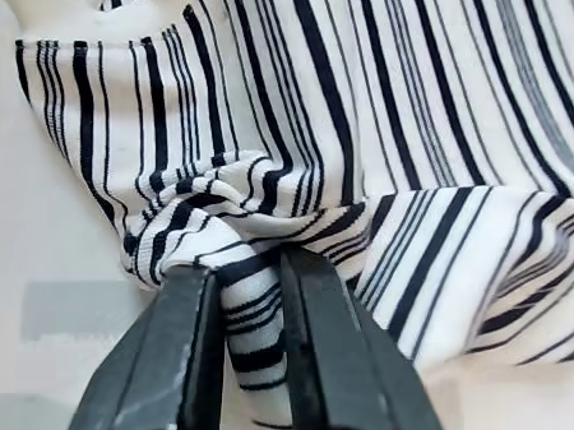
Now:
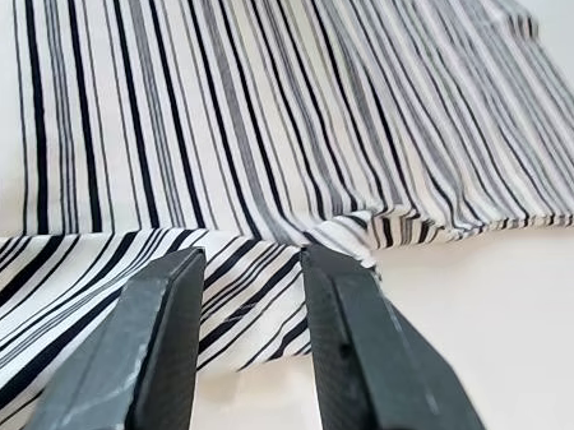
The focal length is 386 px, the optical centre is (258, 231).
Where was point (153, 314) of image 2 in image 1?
on the gripper
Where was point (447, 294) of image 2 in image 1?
out of view
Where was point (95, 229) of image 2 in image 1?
moved
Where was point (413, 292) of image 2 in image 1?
out of view
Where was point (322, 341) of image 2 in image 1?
on the gripper
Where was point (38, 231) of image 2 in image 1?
moved
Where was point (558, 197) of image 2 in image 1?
out of view
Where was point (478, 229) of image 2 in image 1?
out of view
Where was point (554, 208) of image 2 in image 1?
out of view
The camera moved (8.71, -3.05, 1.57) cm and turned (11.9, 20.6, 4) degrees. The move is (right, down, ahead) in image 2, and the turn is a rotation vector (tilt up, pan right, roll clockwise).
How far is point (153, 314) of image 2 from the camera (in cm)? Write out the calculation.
Match in image 1: it moves with the camera, so can't triangulate
Estimated depth ≈ 6.9 cm
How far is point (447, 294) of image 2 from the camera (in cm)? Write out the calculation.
Match in image 1: out of view, so can't triangulate
Estimated depth ≈ 18.7 cm
